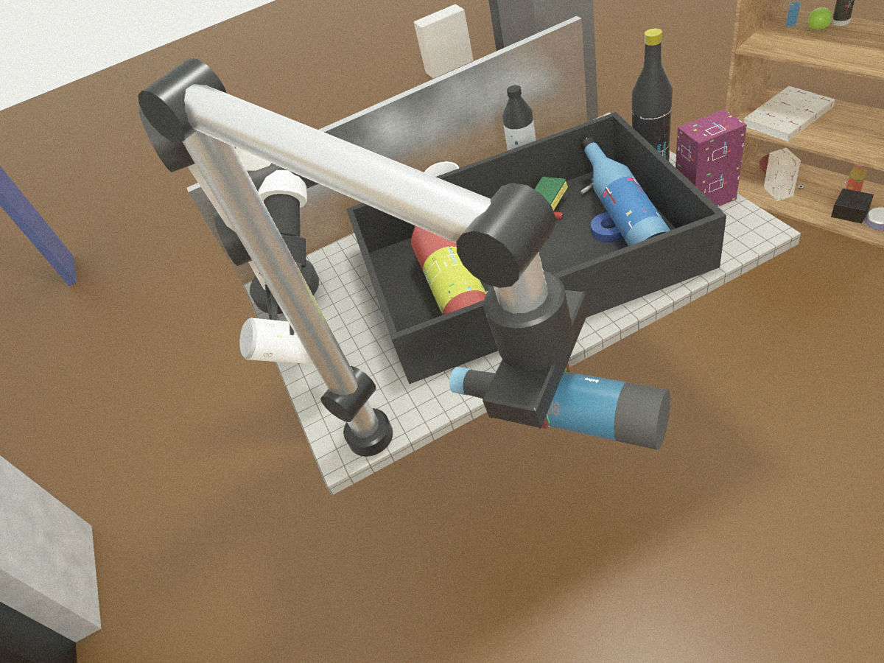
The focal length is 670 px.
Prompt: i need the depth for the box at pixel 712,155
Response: 1.22 m.

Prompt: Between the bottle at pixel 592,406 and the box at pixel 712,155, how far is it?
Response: 0.77 m.

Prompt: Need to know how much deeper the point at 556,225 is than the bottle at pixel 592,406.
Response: 0.72 m.

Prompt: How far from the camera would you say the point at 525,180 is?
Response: 1.43 m.

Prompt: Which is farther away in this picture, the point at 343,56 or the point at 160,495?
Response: The point at 343,56.

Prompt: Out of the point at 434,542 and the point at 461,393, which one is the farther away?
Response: The point at 434,542.

